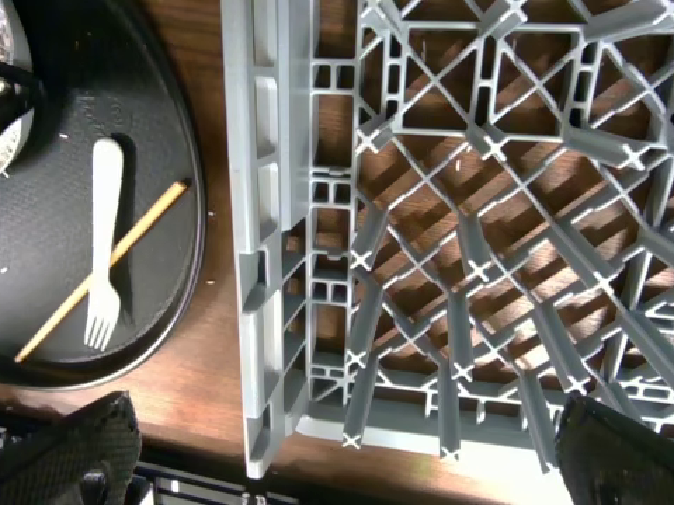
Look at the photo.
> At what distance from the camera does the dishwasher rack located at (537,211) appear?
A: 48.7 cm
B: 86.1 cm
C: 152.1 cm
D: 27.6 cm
D: 27.6 cm
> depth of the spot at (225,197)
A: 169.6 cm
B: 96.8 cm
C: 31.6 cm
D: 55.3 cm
C: 31.6 cm
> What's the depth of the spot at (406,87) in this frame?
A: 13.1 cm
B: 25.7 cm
B: 25.7 cm
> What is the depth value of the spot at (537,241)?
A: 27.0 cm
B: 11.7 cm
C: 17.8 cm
A: 27.0 cm
